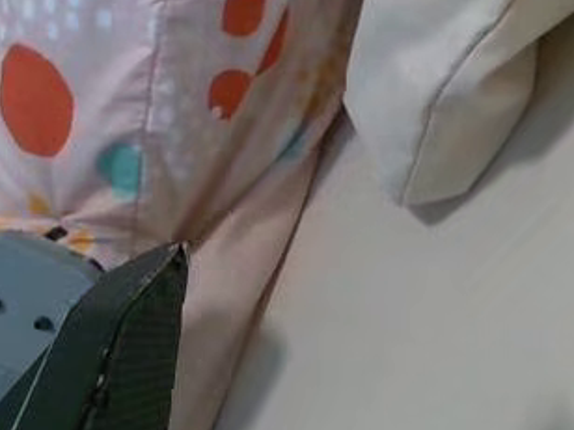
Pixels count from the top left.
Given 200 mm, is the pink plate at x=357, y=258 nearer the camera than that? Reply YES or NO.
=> I can't spot any pink plate.
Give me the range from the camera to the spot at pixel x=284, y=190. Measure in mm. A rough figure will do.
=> The spot at pixel x=284, y=190 sits about 339 mm away.
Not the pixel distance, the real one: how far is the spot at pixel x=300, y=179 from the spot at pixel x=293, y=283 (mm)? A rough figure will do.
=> Best guess: 50 mm.
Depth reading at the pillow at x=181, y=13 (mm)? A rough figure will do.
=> The pillow at x=181, y=13 sits about 283 mm away.
